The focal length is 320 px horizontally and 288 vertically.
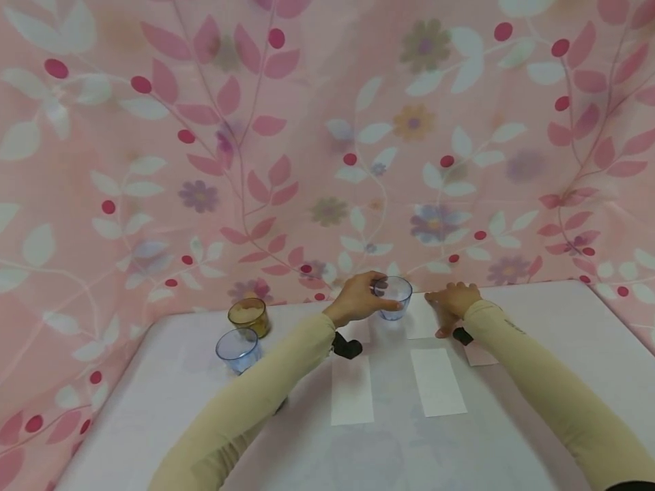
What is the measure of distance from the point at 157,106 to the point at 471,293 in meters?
0.612

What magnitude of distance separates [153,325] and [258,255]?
0.300 m

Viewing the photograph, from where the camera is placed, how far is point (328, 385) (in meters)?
0.576

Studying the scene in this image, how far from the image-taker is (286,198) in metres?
0.566

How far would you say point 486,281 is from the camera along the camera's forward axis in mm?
698

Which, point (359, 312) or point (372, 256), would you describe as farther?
point (372, 256)

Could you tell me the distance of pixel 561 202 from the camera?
0.581 metres

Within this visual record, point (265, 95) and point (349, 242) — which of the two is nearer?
point (265, 95)

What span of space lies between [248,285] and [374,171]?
395 millimetres

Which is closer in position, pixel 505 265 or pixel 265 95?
pixel 265 95

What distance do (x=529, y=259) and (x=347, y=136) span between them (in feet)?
1.620

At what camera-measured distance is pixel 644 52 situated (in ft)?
1.333

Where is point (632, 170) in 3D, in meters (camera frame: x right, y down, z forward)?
(0.518, -0.141, 0.483)

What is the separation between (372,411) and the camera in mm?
524

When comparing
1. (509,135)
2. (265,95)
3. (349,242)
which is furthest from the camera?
(349,242)

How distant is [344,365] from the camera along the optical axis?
60.3 centimetres

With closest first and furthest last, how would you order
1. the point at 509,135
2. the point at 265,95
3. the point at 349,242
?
1. the point at 265,95
2. the point at 509,135
3. the point at 349,242

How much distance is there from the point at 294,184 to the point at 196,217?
0.220m

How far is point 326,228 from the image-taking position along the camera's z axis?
643 millimetres

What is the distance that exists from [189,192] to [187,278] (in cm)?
21.9

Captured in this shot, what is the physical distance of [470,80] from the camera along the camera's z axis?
467mm

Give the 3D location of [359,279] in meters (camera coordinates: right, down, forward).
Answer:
(0.057, 0.064, 0.547)

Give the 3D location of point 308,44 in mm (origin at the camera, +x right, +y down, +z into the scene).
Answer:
(-23, -291, 422)
